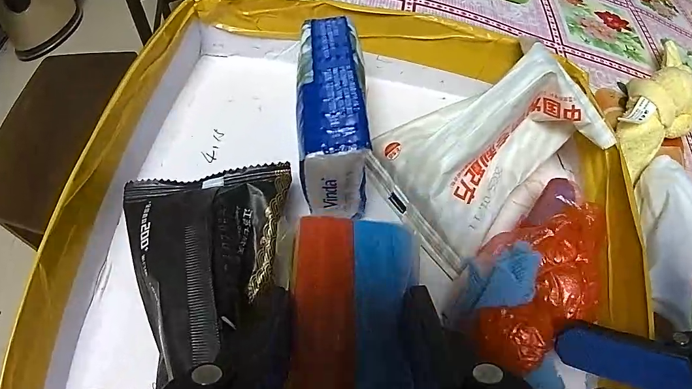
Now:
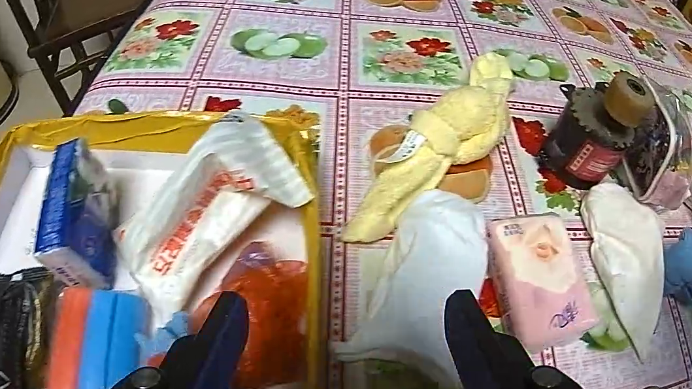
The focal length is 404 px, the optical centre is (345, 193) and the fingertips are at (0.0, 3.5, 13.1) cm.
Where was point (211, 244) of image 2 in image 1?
[513, 176]
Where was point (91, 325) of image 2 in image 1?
[360, 256]
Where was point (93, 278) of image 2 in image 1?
[356, 198]
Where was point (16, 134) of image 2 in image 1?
[200, 6]
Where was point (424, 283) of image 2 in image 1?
[677, 242]
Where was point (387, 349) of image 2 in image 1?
[659, 301]
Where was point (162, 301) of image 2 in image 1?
[463, 233]
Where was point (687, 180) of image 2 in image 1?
out of view
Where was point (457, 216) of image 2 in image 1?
[689, 184]
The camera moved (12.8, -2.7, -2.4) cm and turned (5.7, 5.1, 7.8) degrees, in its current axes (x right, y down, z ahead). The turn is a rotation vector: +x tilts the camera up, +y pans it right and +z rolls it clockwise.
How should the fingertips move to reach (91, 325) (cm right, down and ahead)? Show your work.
Same point in image 1: (360, 256)
Lens distortion: too large to triangulate
Depth ≈ 16.5 cm
Right of the camera ≈ -12.7 cm
Down from the camera ≈ 6.6 cm
From the fingertips = (right, down, depth) − fingertips = (-12.7, 6.6, 16.5) − (0.0, 3.5, 13.1) = (-12.7, 3.1, 3.4) cm
Is that point where the fingertips would close? no
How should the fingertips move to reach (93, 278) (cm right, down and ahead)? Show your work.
Same point in image 1: (356, 198)
Lens distortion: too large to triangulate
Depth ≈ 18.4 cm
Right of the camera ≈ -13.6 cm
Down from the camera ≈ 4.6 cm
From the fingertips = (right, down, depth) − fingertips = (-13.6, 4.6, 18.4) − (0.0, 3.5, 13.1) = (-13.6, 1.1, 5.3) cm
Is that point where the fingertips would close? no
